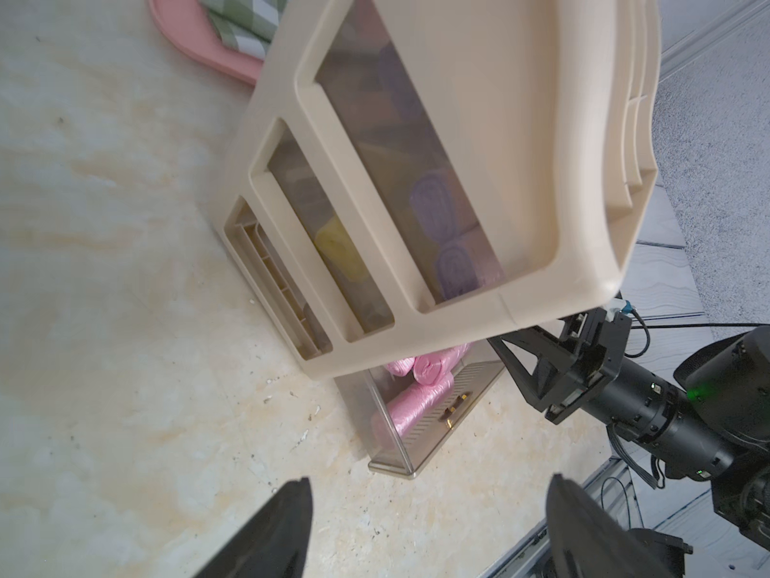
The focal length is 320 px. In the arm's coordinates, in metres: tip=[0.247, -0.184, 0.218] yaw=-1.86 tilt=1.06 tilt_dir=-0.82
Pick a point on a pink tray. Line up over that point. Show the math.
Pink tray: at (207, 56)
Going straight down, the gripper lands at: (231, 463)
Error right in the picture ≈ -0.084 m
Error up in the picture ≈ 0.304 m
Picture right, in the arm's axes = (cos(yaw), sin(yaw)) = (cos(-1.86), sin(-1.86)) = (-0.285, -0.958)
Picture up, in the arm's axes = (-sin(yaw), cos(yaw)) = (0.958, -0.285)
Move = error right × picture right + error up × picture up = -0.084 × (-0.285, -0.958) + 0.304 × (0.958, -0.285) = (0.315, -0.006) m
Goal = tip + move = (0.247, -0.184) + (0.315, -0.006) = (0.562, -0.190) m
Length of the move = √(0.315² + (-0.006)²) = 0.315 m
Lined up before moving (within 0.02 m)? 0.315 ≥ 0.02, so no
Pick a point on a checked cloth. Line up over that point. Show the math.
Checked cloth: at (243, 19)
Going straight down, the gripper lands at: (231, 463)
Error right in the picture ≈ -0.068 m (measured in the arm's xy plane; from this camera angle, the point appears right of the landing spot)
Error up in the picture ≈ 0.358 m
Picture right, in the arm's axes = (cos(yaw), sin(yaw)) = (cos(-1.86), sin(-1.86)) = (-0.285, -0.958)
Picture up, in the arm's axes = (-sin(yaw), cos(yaw)) = (0.958, -0.285)
Move = error right × picture right + error up × picture up = -0.068 × (-0.285, -0.958) + 0.358 × (0.958, -0.285) = (0.362, -0.037) m
Goal = tip + move = (0.247, -0.184) + (0.362, -0.037) = (0.609, -0.221) m
Length of the move = √(0.362² + (-0.037)²) = 0.364 m
Lined up before moving (within 0.02 m)? 0.364 ≥ 0.02, so no
